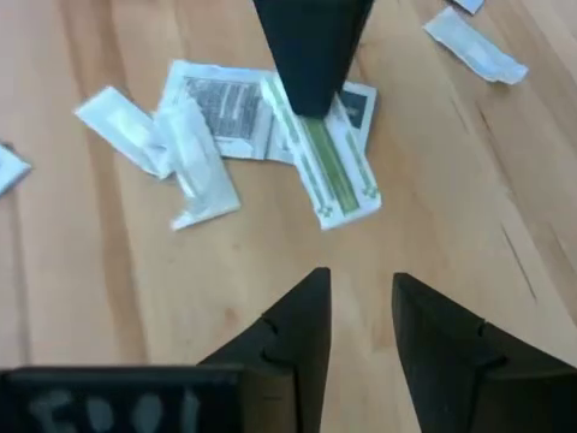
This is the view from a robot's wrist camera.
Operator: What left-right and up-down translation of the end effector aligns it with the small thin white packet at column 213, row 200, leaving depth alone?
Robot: 2.4 inches left and 0.1 inches up should do it.
